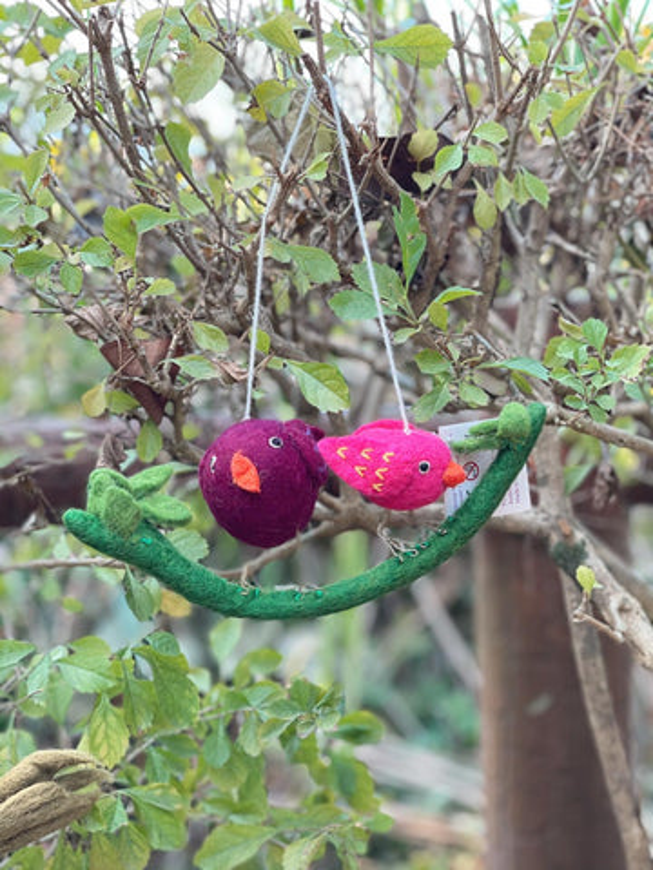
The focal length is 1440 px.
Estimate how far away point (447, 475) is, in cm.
59.7
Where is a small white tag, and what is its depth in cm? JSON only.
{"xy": [477, 472], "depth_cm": 64.4}
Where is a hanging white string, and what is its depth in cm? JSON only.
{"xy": [369, 258], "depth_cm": 62.6}
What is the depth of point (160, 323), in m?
0.747
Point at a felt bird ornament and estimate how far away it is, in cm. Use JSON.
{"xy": [394, 464], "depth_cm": 58.7}
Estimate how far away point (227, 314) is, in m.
0.755
